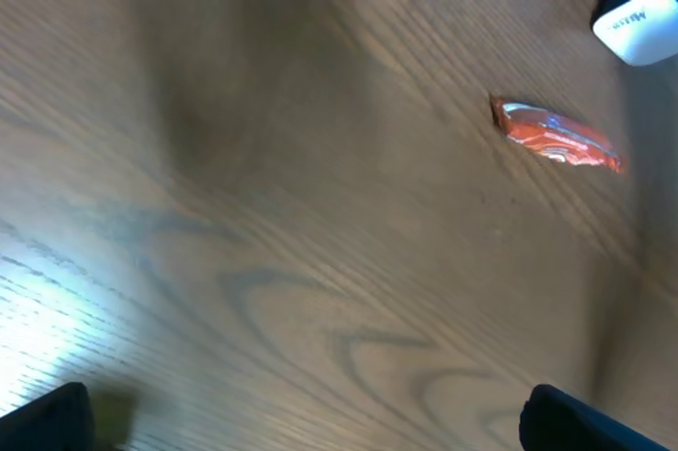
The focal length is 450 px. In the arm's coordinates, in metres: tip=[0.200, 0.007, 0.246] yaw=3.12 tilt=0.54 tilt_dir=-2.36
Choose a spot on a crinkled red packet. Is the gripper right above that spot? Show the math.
Crinkled red packet: pixel (547, 132)
Where the gripper would land: (169, 269)
Offset right in the picture ≈ 0.343 m
Offset up in the picture ≈ 0.123 m
Picture right, in the arm's axes = (cos(yaw), sin(yaw)) = (cos(3.12), sin(3.12)) = (-1.000, 0.022)
Picture up, in the arm's axes = (-sin(yaw), cos(yaw)) = (-0.022, -1.000)
Move = offset right × picture right + offset up × picture up = 0.343 × (-1.000, 0.022) + 0.123 × (-0.022, -1.000) = (-0.346, -0.115) m
Target = tip + move = (0.200, 0.007) + (-0.346, -0.115) = (-0.146, -0.108) m
Length of the move = √((-0.346)² + (-0.115)²) = 0.365 m
Lined up (within 0.02 m)? 0.365 ≥ 0.02, so no
